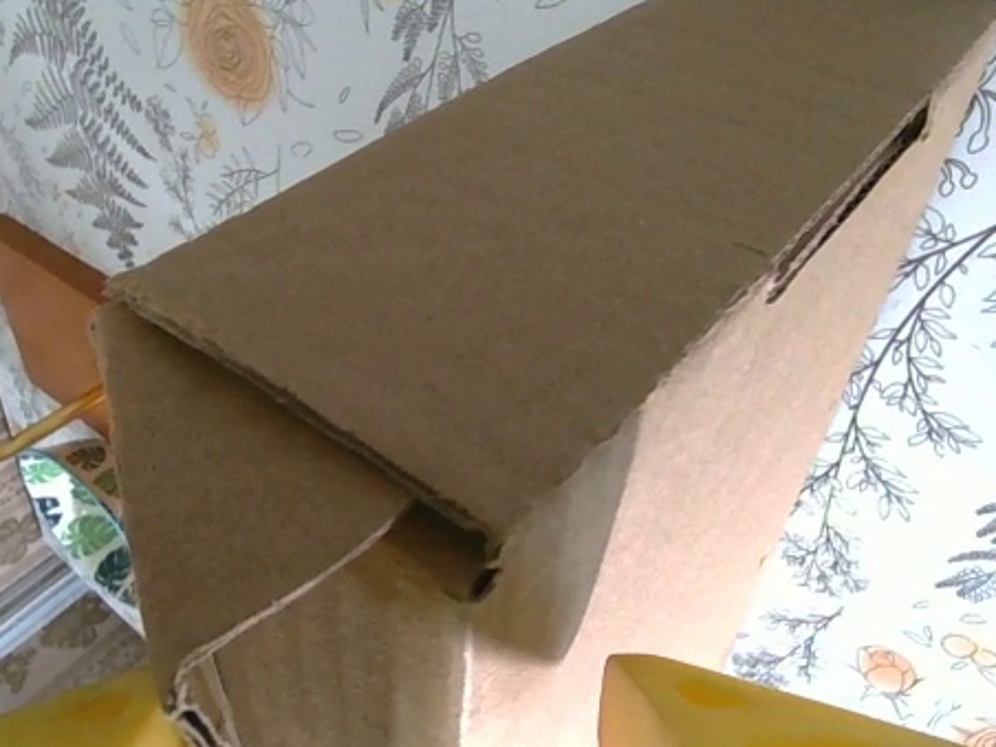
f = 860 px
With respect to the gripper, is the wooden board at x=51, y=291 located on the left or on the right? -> Left.
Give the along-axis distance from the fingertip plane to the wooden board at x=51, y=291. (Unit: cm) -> Approximately 36.9 cm.
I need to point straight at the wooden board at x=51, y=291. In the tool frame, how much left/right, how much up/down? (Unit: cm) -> Left by 18.2 cm and down by 8.3 cm.
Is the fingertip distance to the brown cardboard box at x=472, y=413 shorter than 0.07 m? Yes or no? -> Yes.
